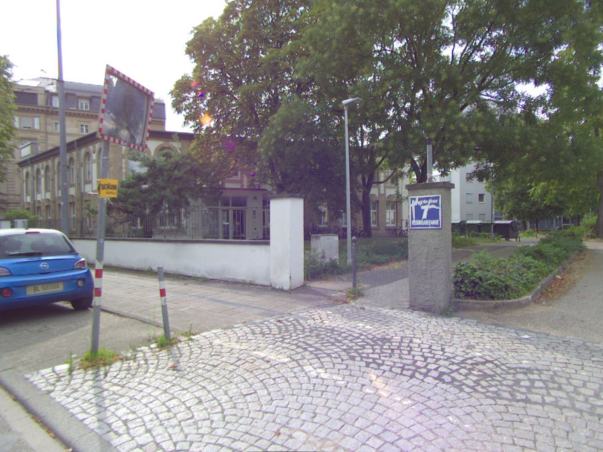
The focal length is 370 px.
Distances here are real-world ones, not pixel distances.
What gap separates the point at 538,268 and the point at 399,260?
15.9 feet

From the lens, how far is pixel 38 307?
576 centimetres

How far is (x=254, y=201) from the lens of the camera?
2724 cm

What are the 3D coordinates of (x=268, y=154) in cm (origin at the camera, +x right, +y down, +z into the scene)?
(-138, -280, 1523)

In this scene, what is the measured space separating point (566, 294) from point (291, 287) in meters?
5.26

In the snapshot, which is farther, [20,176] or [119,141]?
[20,176]

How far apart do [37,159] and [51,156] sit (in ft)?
11.6

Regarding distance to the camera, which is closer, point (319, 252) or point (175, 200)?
point (319, 252)

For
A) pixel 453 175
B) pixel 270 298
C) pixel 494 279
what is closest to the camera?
pixel 494 279

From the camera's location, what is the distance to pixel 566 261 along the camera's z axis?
40.4 feet

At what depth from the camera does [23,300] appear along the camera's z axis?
562cm

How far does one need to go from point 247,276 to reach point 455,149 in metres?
7.77

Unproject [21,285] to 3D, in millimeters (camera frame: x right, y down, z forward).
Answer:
(-4374, 898, 5617)

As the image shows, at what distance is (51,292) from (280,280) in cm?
408

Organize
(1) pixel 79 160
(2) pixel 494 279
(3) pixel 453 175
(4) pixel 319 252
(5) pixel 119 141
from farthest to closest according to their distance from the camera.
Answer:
(3) pixel 453 175 > (1) pixel 79 160 > (4) pixel 319 252 > (2) pixel 494 279 > (5) pixel 119 141

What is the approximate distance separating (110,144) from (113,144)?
0.18 meters

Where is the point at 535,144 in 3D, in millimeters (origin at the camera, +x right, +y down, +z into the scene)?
(7100, -2391, 11595)

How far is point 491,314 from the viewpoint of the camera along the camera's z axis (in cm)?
579

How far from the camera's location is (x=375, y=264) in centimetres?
1149

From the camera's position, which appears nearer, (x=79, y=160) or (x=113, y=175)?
(x=113, y=175)

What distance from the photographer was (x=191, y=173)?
20.8m

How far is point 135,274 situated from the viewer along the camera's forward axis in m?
11.4

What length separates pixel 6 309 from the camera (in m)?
5.43
